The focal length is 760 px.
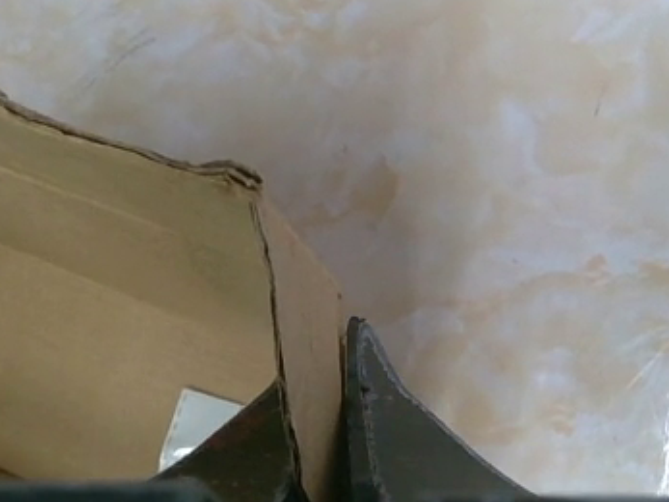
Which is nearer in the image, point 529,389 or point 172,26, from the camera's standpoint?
point 529,389

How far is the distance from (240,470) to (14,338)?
23.0 centimetres

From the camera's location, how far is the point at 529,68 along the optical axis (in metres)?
0.256

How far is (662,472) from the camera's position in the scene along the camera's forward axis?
236 millimetres

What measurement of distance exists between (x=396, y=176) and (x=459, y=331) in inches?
2.27

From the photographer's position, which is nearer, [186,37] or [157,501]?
[157,501]

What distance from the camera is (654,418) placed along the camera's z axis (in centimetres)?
23.8

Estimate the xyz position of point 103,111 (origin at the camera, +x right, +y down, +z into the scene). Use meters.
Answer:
(-0.089, -0.054, 0.294)

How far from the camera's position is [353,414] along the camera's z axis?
9.8cm

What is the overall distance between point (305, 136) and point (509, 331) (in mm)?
99

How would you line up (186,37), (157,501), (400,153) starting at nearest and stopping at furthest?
1. (157,501)
2. (400,153)
3. (186,37)

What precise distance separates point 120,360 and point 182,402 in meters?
0.028

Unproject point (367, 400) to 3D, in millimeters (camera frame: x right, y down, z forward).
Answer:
(4, 20, 102)

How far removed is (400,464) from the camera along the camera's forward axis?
0.081 m

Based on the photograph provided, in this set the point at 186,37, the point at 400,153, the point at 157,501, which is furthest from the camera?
the point at 186,37

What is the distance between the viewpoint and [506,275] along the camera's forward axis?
9.94 inches

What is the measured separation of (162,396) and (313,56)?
132mm

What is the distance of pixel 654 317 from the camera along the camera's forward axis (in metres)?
0.240

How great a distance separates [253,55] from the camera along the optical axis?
11.04 inches

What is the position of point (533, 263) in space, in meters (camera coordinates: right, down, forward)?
(0.066, 0.004, 0.251)

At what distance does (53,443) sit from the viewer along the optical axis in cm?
27.5

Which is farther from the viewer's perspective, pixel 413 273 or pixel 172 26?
pixel 172 26

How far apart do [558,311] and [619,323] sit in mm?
20
